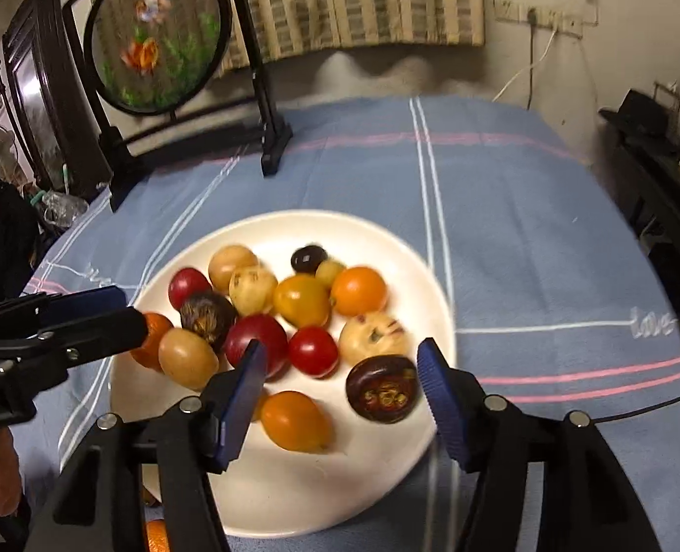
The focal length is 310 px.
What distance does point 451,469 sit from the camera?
0.140 metres

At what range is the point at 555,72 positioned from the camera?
0.665m

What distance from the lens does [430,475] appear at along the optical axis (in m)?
0.141

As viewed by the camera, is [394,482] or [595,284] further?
[595,284]

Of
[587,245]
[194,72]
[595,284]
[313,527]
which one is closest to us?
[313,527]

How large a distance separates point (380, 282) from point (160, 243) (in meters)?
0.291

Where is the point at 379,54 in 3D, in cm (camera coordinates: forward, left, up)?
(80.3, -12.7, 72.8)

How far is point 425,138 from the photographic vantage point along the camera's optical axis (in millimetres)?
370

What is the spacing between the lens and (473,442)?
65 mm

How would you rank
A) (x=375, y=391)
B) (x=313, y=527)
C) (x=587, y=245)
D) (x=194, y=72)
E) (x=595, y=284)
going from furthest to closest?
(x=194, y=72) → (x=587, y=245) → (x=595, y=284) → (x=375, y=391) → (x=313, y=527)

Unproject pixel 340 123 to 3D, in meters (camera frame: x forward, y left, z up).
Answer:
(0.464, 0.001, 0.254)

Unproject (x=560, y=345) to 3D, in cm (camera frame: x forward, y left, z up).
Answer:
(16.5, -15.2, -5.0)

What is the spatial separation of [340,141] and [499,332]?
347 millimetres

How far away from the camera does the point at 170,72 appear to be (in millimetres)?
347

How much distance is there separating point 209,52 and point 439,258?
0.428 m

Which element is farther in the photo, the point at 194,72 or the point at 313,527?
the point at 194,72

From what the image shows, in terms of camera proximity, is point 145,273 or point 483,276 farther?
point 145,273

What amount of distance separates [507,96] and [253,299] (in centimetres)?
104.0

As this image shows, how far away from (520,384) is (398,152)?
30.4 cm

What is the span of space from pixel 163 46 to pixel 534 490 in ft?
2.115

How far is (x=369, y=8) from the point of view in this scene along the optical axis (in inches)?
24.42

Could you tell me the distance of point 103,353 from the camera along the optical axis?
0.313ft

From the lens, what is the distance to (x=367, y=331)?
0.583ft
